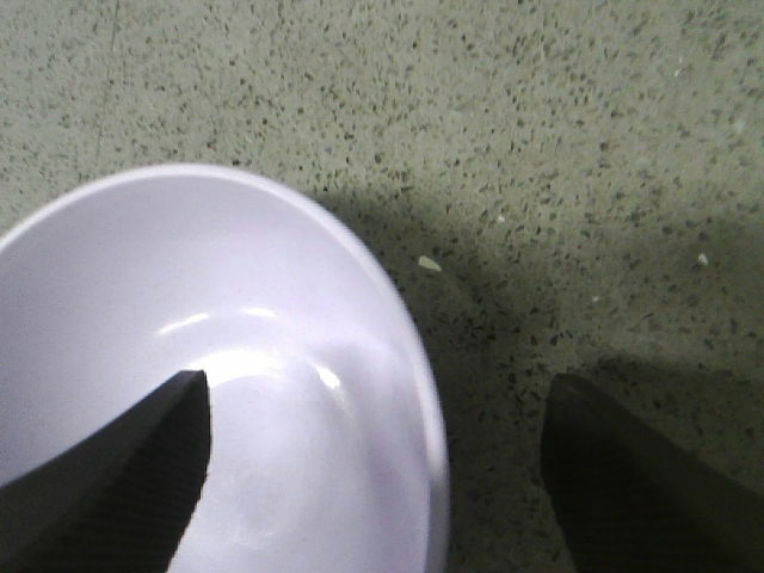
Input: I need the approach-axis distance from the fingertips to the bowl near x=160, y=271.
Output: 0.051 m
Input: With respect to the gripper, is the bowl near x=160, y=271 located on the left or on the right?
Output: Left
